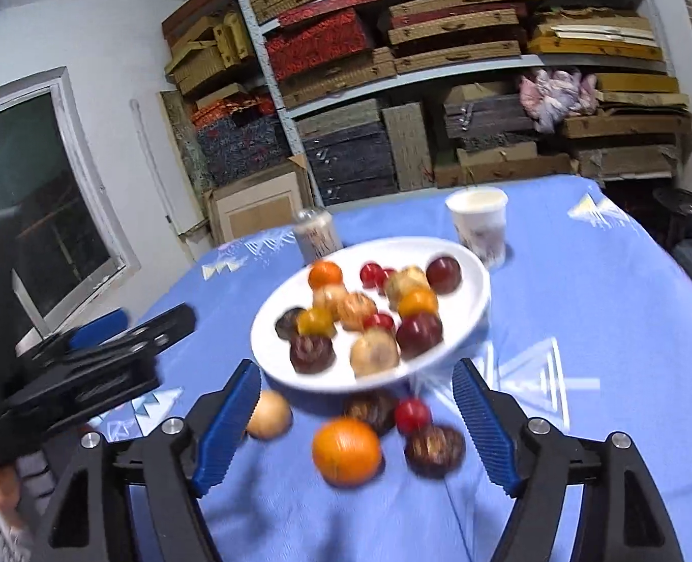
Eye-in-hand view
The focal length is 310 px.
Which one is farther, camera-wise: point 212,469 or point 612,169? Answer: Point 612,169 is more distant.
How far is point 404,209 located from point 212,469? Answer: It's about 56.5cm.
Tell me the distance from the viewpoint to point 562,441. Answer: Maybe 6.0cm.
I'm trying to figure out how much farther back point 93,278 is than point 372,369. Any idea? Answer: Looks like 87.1cm.
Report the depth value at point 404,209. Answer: It's 57.7cm away.
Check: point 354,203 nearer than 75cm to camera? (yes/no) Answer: No.
